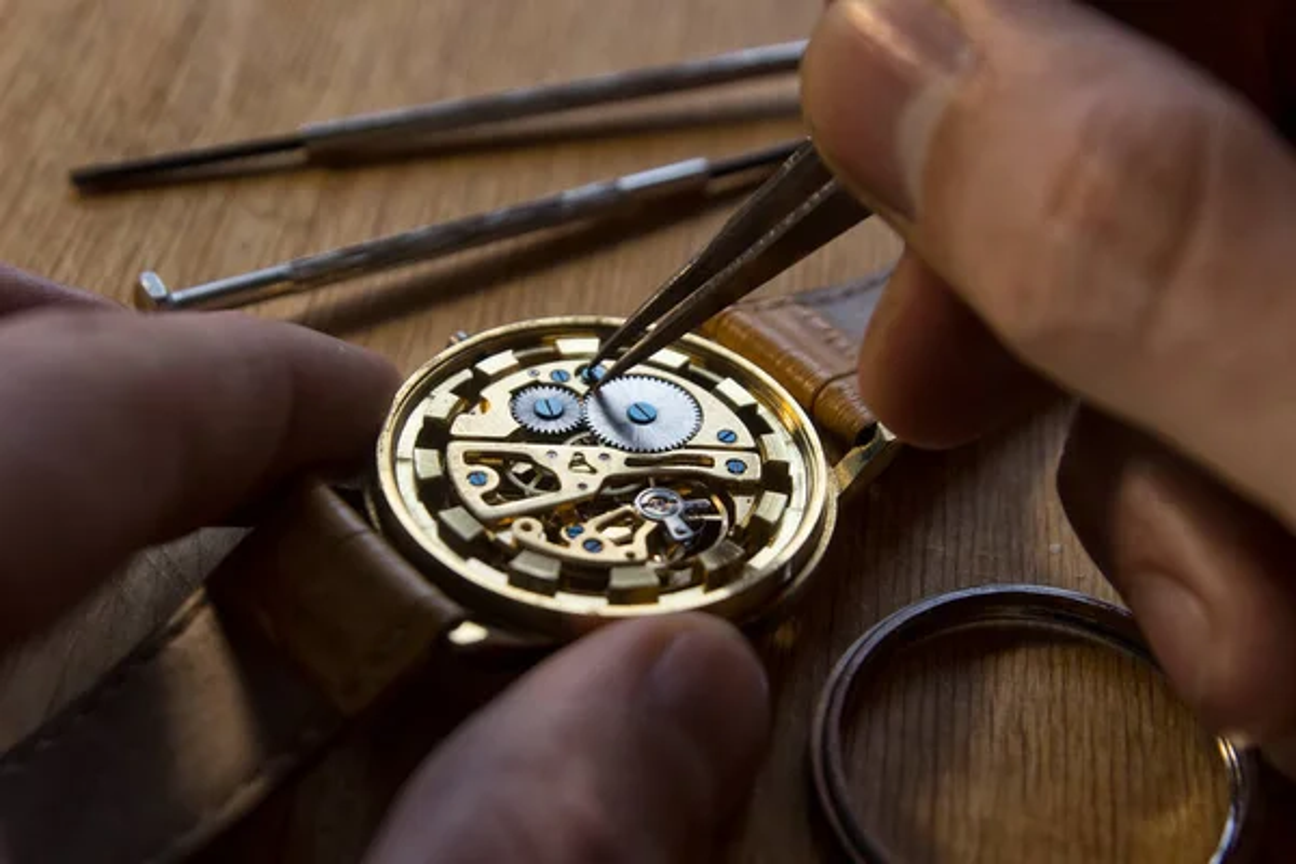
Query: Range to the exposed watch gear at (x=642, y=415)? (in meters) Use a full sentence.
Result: In this image, the depth of the exposed watch gear at (x=642, y=415) is roughly 0.189 meters.
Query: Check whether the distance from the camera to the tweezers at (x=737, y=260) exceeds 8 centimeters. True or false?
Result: True.
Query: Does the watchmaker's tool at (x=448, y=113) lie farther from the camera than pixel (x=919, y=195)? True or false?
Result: True.
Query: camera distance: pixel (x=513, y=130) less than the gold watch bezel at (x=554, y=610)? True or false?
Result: False.
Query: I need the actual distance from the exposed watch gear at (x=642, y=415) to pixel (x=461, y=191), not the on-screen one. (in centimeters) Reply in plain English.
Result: Straight-line distance, the exposed watch gear at (x=642, y=415) to pixel (x=461, y=191): 5.7 centimeters.
